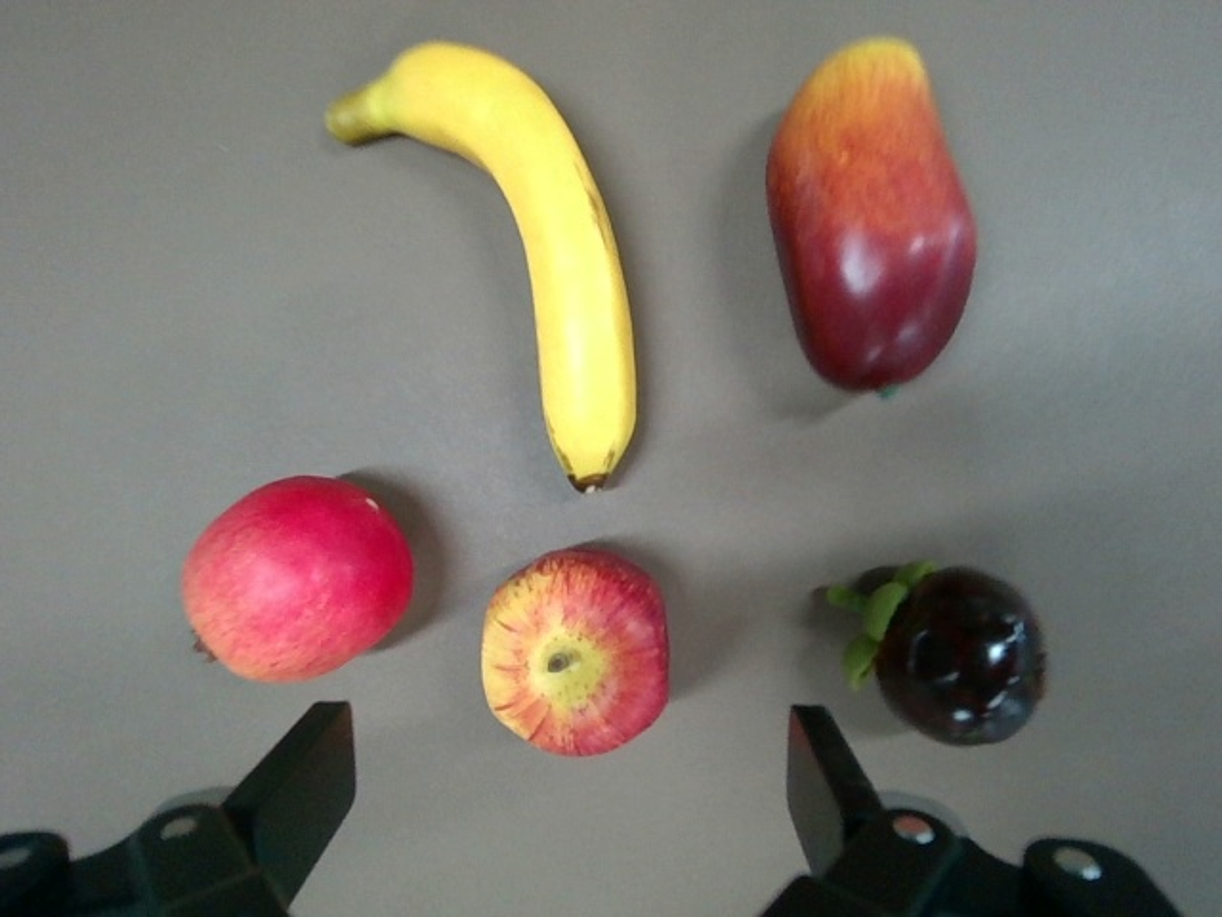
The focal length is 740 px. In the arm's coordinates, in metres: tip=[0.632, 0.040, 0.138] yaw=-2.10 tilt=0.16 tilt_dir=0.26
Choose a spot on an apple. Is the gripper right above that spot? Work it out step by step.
Apple: pixel (575, 660)
Where the gripper would land: (613, 660)
Error right in the image ≈ -0.013 m
Error up in the image ≈ -0.001 m
Image right, in the arm's axes = (cos(yaw), sin(yaw)) = (cos(-2.10), sin(-2.10)) = (-0.505, -0.863)
Image up, in the arm's axes = (-sin(yaw), cos(yaw)) = (0.863, -0.505)
Move = error right × image right + error up × image up = -0.013 × (-0.505, -0.863) + (-0.001) × (0.863, -0.505) = (0.006, 0.012) m
Target = tip + move = (0.632, 0.040) + (0.006, 0.012) = (0.638, 0.052) m
Distance to move = √(0.006² + 0.012²) = 0.013 m
Lined up (within 0.02 m)? 0.013 < 0.02, so yes
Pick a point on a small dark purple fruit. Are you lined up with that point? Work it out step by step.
Small dark purple fruit: pixel (951, 640)
Where the gripper would land: (613, 660)
Error right in the image ≈ 0.111 m
Error up in the image ≈ 0.004 m
Image right, in the arm's axes = (cos(yaw), sin(yaw)) = (cos(-2.10), sin(-2.10)) = (-0.505, -0.863)
Image up, in the arm's axes = (-sin(yaw), cos(yaw)) = (0.863, -0.505)
Move = error right × image right + error up × image up = 0.111 × (-0.505, -0.863) + 0.004 × (0.863, -0.505) = (-0.053, -0.098) m
Target = tip + move = (0.632, 0.040) + (-0.053, -0.098) = (0.579, -0.058) m
Distance to move = √((-0.053)² + (-0.098)²) = 0.111 m
Lined up (within 0.02 m)? 0.111 ≥ 0.02, so no
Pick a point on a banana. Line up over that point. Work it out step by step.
Banana: pixel (451, 96)
Where the gripper would land: (613, 660)
Error right in the image ≈ -0.060 m
Error up in the image ≈ 0.206 m
Image right, in the arm's axes = (cos(yaw), sin(yaw)) = (cos(-2.10), sin(-2.10)) = (-0.505, -0.863)
Image up, in the arm's axes = (-sin(yaw), cos(yaw)) = (0.863, -0.505)
Move = error right × image right + error up × image up = -0.060 × (-0.505, -0.863) + 0.206 × (0.863, -0.505) = (0.208, -0.052) m
Target = tip + move = (0.632, 0.040) + (0.208, -0.052) = (0.840, -0.012) m
Distance to move = √(0.208² + (-0.052)²) = 0.214 m
Lined up already (within 0.02 m)? 0.214 ≥ 0.02, so no
